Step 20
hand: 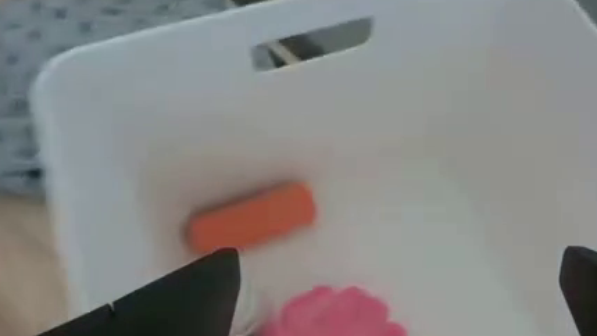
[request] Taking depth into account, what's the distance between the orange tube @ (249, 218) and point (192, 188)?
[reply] 2.0 in
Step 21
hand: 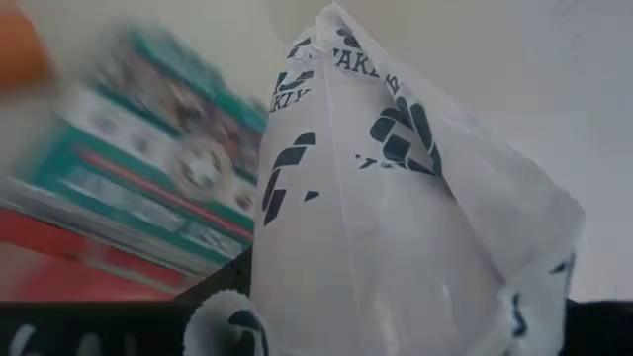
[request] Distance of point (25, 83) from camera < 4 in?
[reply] no
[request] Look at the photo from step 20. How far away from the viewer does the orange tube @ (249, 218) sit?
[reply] 14.8 in
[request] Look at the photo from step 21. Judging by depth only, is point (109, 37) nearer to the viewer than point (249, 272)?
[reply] no
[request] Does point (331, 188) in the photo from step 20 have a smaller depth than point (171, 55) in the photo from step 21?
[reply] no
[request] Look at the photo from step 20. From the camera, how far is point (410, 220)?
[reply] 15.8 in
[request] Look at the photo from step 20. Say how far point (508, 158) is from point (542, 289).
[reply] 4.7 in
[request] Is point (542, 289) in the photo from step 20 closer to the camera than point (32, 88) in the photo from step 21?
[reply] no
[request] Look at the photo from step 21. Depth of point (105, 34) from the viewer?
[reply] 8.5 in
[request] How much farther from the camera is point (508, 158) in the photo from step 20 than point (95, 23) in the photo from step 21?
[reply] 6.8 in
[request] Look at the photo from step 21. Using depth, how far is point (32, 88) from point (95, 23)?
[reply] 2.3 in
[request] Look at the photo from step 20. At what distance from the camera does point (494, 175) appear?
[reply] 15.7 in
